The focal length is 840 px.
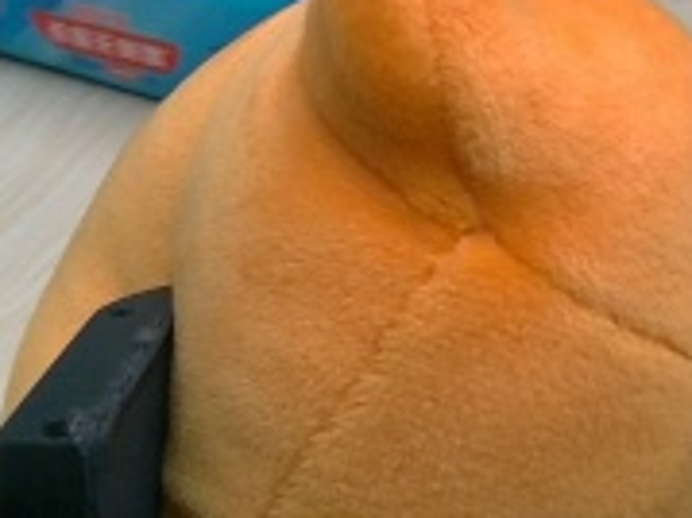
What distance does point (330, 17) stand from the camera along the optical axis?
0.071 metres

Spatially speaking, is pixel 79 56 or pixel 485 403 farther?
pixel 79 56

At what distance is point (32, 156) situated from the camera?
0.922 feet

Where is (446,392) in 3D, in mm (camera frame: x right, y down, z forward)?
(8, 11, 69)

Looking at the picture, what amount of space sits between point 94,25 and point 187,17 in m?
0.040

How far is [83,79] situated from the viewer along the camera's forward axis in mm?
314

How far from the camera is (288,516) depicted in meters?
0.070

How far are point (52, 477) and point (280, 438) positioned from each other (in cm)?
1.9

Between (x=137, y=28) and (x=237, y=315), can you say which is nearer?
(x=237, y=315)

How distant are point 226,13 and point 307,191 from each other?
19.7 cm

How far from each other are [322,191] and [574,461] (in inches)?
1.23

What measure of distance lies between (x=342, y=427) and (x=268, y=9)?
0.661 feet

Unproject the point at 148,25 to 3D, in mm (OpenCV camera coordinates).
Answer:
(-63, -75, 272)

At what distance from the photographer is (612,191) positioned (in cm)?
7.0

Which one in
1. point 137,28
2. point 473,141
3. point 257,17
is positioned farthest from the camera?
point 137,28

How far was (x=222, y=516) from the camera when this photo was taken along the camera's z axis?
0.240 feet

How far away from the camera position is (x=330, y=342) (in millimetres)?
70

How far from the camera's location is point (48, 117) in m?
0.297

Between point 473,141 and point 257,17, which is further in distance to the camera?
point 257,17

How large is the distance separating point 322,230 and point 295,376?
0.042 ft

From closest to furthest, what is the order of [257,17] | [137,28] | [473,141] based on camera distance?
[473,141]
[257,17]
[137,28]

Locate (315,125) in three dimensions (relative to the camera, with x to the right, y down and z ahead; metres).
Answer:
(-0.003, -0.012, 0.075)

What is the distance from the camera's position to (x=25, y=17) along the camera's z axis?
296 millimetres
